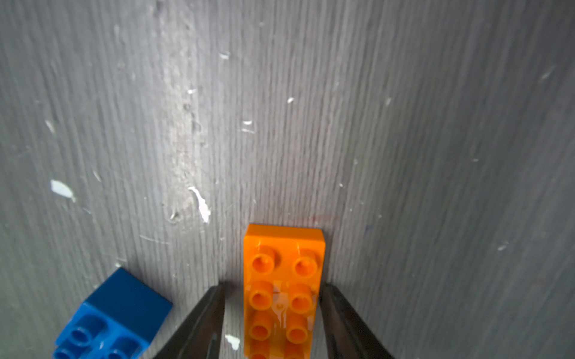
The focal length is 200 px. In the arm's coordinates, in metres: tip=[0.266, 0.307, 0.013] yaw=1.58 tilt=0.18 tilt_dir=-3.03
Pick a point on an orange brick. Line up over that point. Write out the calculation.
Orange brick: at (284, 254)
Going straight down, the gripper lands at: (282, 295)
Gap right in the image ≈ 0.000 m
Gap up in the image ≈ 0.029 m
Image right, in the arm's axes = (cos(yaw), sin(yaw)) = (cos(1.58), sin(1.58)) = (-0.009, 1.000)
Image up, in the arm's axes = (-sin(yaw), cos(yaw)) = (-1.000, -0.009)
Move = gap right × image right + gap up × image up = 0.000 × (-0.009, 1.000) + 0.029 × (-1.000, -0.009) = (-0.029, 0.000) m
Goal = tip + move = (0.266, 0.307) + (-0.029, 0.000) = (0.237, 0.307) m
Distance to move = √((-0.029)² + 0.000²) = 0.029 m
Lined up to begin with (within 0.02 m)? 0.029 ≥ 0.02, so no
